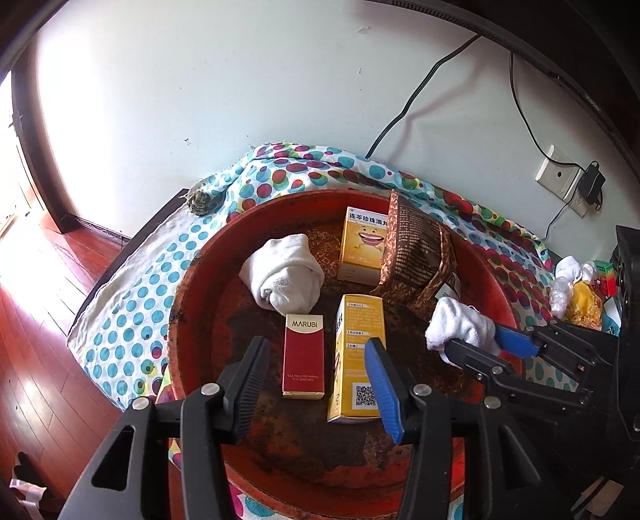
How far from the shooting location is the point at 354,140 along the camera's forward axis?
38.4 cm

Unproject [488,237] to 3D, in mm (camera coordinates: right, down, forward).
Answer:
(293, -67, 340)

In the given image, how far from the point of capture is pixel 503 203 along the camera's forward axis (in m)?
0.36

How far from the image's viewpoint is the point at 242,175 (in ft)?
1.23

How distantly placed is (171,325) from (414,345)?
0.686ft

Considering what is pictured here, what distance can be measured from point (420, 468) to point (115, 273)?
1.834 ft

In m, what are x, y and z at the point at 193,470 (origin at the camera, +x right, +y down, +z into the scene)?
(-0.030, 0.047, 0.040)

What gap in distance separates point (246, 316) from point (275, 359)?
0.05 m

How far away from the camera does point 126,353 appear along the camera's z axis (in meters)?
0.30

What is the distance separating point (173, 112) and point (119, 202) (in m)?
0.57

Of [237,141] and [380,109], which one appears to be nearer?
[380,109]

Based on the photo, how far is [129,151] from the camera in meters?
0.52

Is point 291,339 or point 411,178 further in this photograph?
point 411,178

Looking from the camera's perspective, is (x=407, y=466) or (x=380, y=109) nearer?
(x=407, y=466)

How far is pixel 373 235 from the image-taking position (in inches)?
9.92

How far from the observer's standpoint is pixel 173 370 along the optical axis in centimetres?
13.7

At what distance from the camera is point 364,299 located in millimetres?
176

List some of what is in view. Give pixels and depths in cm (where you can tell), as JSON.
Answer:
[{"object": "yellow box", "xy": [360, 352]}, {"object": "brown packet", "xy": [416, 252], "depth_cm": 19.3}, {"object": "red box", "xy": [304, 356], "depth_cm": 16.8}]
